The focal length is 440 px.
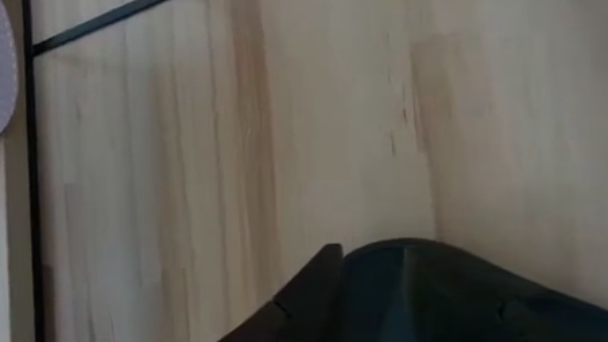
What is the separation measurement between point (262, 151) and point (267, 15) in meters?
0.11

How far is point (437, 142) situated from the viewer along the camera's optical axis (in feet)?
0.90

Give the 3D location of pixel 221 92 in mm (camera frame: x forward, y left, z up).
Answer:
(357, 65, 63)

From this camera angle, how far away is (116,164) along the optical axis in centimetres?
40.3

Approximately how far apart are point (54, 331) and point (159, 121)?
0.23m

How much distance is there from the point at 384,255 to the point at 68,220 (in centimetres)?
31.8

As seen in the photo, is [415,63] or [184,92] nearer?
[415,63]

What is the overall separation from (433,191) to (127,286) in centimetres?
27.4

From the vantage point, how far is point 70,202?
426 millimetres

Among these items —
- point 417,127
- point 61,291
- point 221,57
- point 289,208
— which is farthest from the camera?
point 61,291

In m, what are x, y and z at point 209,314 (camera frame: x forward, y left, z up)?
(0.342, 0.073, -0.113)

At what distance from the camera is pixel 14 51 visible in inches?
8.69

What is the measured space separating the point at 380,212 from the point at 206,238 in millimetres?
145

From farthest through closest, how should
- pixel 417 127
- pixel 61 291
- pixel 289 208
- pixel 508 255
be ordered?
pixel 61 291 > pixel 289 208 > pixel 417 127 > pixel 508 255

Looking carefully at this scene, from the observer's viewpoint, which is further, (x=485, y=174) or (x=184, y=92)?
(x=184, y=92)

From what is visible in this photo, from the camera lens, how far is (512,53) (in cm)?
25.9

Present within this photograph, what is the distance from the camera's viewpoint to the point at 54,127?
1.464 ft

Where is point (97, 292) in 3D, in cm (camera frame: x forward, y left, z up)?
(39.9, 18.5, -11.0)

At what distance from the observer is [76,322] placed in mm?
408

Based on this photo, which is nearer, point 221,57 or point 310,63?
point 310,63

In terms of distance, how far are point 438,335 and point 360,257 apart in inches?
7.54

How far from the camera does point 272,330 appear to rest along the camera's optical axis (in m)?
0.06

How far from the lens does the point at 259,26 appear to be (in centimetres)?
34.7
